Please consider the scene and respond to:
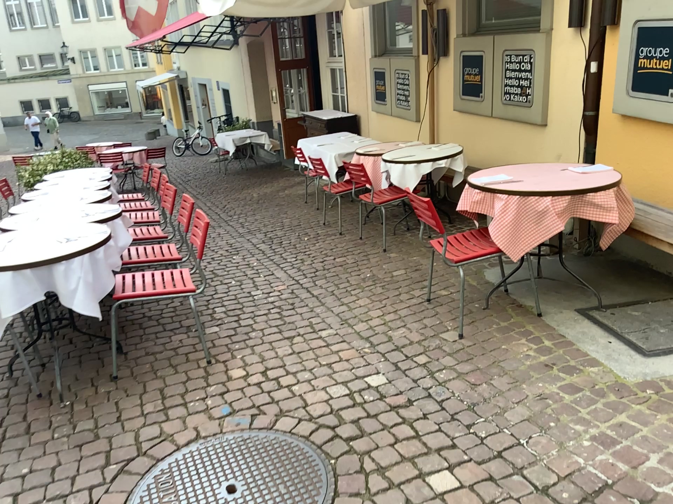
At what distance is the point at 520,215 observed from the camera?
9.45ft

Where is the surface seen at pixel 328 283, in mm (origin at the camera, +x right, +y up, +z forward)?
(-15, -227, 4074)

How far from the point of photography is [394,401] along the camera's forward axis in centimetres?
247

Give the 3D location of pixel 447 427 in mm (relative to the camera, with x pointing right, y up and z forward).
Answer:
(466, -705, 2244)

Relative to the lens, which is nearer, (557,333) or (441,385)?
(441,385)

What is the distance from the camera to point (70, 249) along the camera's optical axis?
8.65 feet

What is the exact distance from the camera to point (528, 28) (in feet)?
14.4

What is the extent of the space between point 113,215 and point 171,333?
849 millimetres

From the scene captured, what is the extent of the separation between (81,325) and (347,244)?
2.32 metres

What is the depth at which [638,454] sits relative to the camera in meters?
1.97

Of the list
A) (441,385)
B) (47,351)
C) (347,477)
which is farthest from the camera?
(47,351)

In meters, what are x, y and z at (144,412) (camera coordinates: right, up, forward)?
(-0.85, -0.73, 2.55)

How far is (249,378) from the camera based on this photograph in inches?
110

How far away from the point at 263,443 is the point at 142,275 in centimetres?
138

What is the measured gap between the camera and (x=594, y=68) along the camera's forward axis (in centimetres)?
385

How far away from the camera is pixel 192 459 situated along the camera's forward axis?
7.16ft

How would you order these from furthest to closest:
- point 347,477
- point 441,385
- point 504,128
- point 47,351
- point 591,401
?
1. point 504,128
2. point 47,351
3. point 441,385
4. point 591,401
5. point 347,477

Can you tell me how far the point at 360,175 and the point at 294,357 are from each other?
2.18m

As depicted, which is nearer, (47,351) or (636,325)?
(636,325)

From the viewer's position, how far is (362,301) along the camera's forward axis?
3664 millimetres

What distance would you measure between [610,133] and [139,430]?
3439mm

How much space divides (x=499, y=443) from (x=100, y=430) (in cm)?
167
